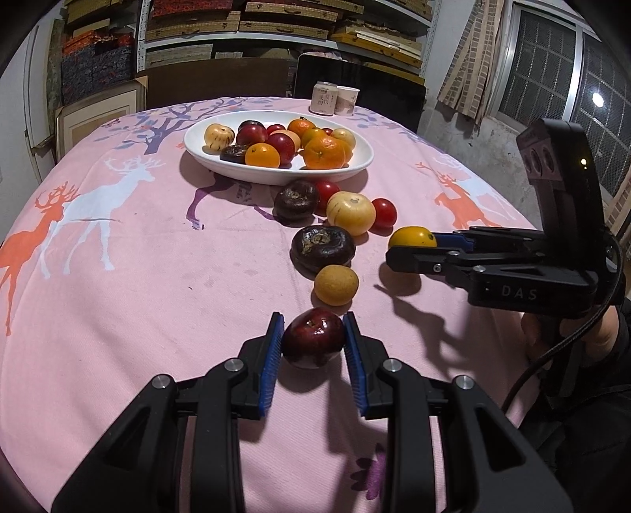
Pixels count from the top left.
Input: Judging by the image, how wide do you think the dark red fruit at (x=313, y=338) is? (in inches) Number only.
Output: 1.2
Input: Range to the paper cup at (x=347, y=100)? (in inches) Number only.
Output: 21.6
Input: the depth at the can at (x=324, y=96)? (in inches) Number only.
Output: 20.3
